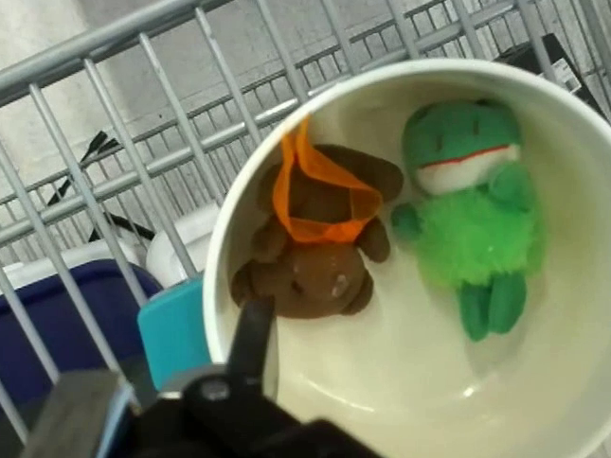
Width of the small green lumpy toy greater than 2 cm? yes
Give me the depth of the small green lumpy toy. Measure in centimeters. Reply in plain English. 20.4 cm from the camera.
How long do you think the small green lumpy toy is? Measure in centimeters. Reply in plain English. Roughly 7.2 cm.
